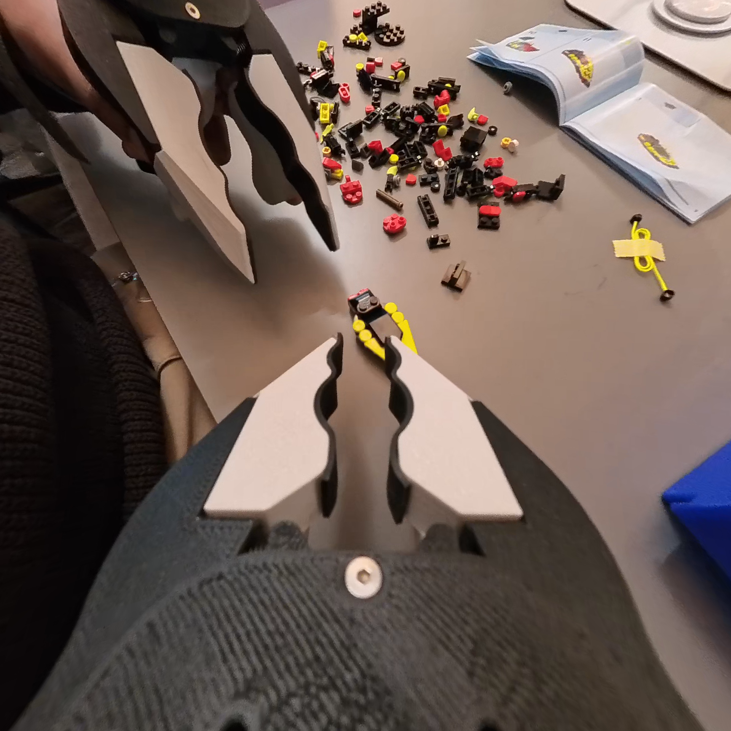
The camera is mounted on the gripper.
[request] Tell me the distance from the camera to the point at (340,538). (Unit: millimetres)
[reply] 164
[request] Compute the depth of the point at (94,41) in camera coordinates. (Unit: millimetres)
[reply] 119
[request] please estimate depth for the point at (300,69)
(Unit: millimetres)
[reply] 300
